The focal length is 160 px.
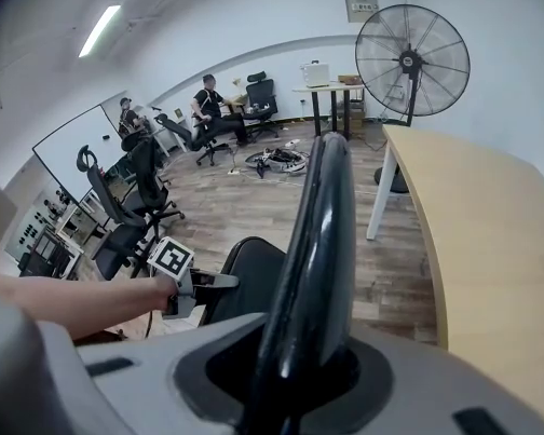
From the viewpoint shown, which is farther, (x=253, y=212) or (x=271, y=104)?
(x=271, y=104)

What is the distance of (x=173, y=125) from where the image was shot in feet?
7.447

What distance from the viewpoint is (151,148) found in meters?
1.411

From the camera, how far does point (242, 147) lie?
2.835 metres

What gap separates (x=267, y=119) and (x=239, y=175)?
1460 millimetres

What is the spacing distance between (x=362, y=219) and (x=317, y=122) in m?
1.702

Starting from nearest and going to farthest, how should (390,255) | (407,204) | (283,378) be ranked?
(283,378)
(390,255)
(407,204)

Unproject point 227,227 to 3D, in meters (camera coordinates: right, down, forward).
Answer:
(-0.428, 0.088, 1.536)

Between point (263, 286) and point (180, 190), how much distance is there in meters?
2.529

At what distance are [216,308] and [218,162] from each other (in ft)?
8.907

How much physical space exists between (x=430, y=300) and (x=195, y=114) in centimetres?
348.7

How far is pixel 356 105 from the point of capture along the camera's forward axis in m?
2.325

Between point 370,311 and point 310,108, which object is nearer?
point 370,311

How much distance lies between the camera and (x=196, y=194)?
7.017 feet

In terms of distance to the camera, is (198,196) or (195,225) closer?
(195,225)

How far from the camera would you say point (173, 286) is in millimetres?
289

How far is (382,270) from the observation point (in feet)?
2.892

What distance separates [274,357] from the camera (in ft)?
0.188

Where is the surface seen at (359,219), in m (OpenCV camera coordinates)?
(0.697, 0.006, 1.188)

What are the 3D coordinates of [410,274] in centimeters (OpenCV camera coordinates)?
(89.4, 35.1, 79.6)

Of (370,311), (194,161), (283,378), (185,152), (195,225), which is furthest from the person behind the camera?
(185,152)

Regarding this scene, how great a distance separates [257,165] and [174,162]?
9.147 ft

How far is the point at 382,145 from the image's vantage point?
6.163 feet
